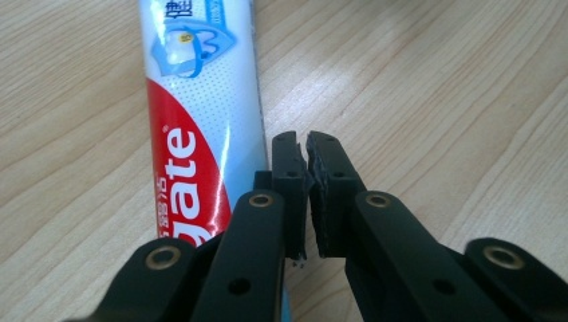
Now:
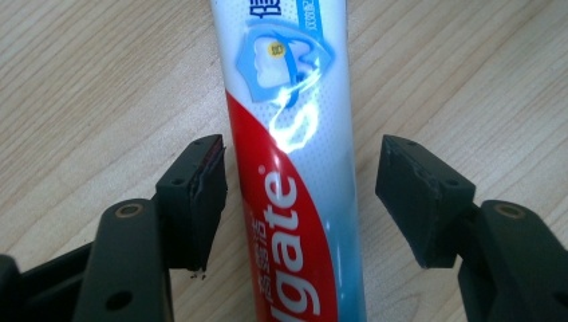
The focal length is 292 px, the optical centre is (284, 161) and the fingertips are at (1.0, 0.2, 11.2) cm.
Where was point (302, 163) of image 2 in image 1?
[202, 118]
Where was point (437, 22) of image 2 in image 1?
[340, 38]
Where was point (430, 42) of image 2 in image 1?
[336, 51]
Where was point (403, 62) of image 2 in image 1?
[314, 66]
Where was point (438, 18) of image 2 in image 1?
[340, 35]
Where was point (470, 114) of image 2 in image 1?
[378, 107]
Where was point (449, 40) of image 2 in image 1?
[352, 50]
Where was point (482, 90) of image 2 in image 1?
[386, 88]
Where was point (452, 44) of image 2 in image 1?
[355, 53]
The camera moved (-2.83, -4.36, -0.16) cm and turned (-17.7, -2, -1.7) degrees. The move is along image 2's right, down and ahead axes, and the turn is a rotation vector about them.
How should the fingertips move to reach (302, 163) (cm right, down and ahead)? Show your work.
Match in image 1: (202, 118)
Lens distortion: small
With the camera's turn undone = (202, 118) rotated by (17.7, 2, 1.7) degrees = (208, 16)
Parallax in y = 16 - 163 = -147 px
Pixels from centre = 16 - 161 = -145 px
Depth = (focal length * move down - pixels from centre * move ahead) / parallax = (292 * (-4.36) - (-145) * (-0.16)) / (-147) = (-1273.12 - 23.2) / (-147) = -1296.32 / (-147) = 8.8 cm
Right of the camera = (x - centre x) * depth / focal length = (302 - 284) * 8.8 / 292 = 0.5 cm
Down from the camera = (y - centre y) * depth / focal length = (163 - 161) * 8.8 / 292 = 0.1 cm
Offset = (right, down, depth) - fingertips = (0.5, 0.1, 8.8) - (1.0, 0.2, 11.2) = (-0.5, -0.1, -2.4) cm
Would closing now pinch that exact spot? yes
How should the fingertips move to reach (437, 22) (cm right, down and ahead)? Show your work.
Match in image 1: (340, 38)
Lens distortion: small
With the camera's turn undone = (340, 38) rotated by (17.7, 2, 1.7) degrees = (370, -88)
Parallax in y = -88 - 22 = -110 px
Pixels from centre = -88 - 161 = -249 px
Depth = (focal length * move down - pixels from centre * move ahead) / parallax = (292 * (-4.36) - (-249) * (-0.16)) / (-110) = (-1273.12 - 39.84) / (-110) = -1312.96 / (-110) = 11.9 cm
Right of the camera = (x - centre x) * depth / focal length = (437 - 284) * 11.9 / 292 = 6.2 cm
Down from the camera = (y - centre y) * depth / focal length = (22 - 161) * 11.9 / 292 = -5.7 cm
Offset = (right, down, depth) - fingertips = (6.2, -5.7, 11.9) - (1.0, 0.2, 11.2) = (5.2, -5.9, 0.7) cm
Would closing now pinch that exact spot? no
